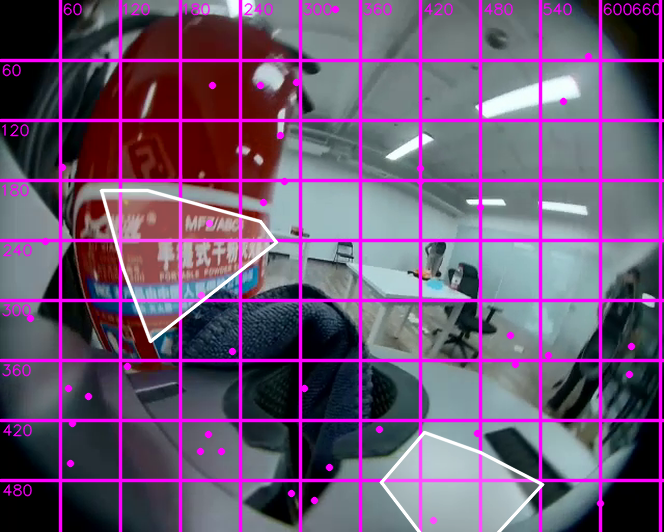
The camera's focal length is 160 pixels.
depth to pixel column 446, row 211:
5.00 meters.
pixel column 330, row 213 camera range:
4.29 meters.
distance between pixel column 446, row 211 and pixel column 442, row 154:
2.53 meters.
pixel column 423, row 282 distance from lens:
1.21 meters.
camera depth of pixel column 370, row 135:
3.41 meters.
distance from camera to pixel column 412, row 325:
2.04 meters.
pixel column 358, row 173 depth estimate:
4.16 meters.
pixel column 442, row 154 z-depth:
3.13 meters.
